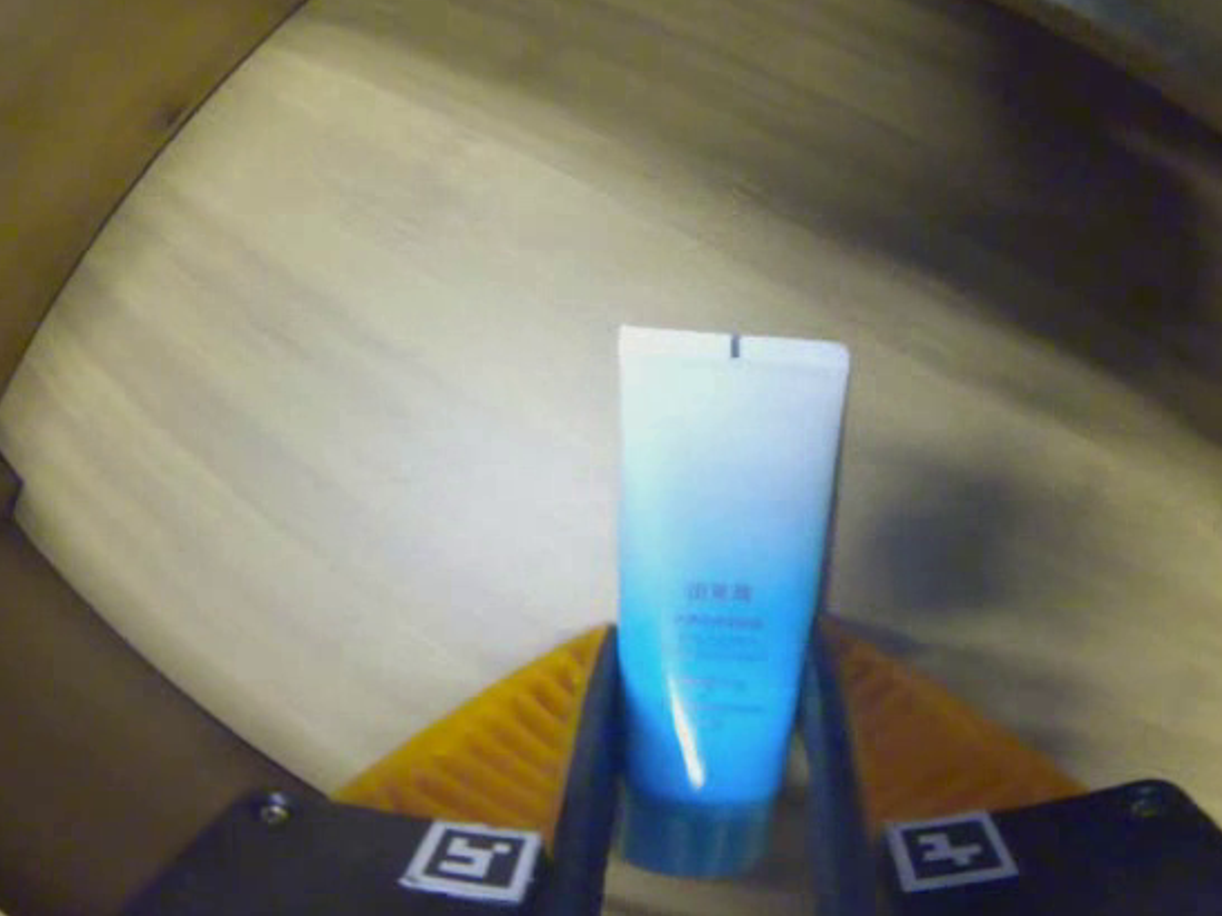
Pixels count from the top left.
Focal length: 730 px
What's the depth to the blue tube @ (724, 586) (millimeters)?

116 millimeters from the camera.

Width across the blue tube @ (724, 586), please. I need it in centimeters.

3.4 centimeters

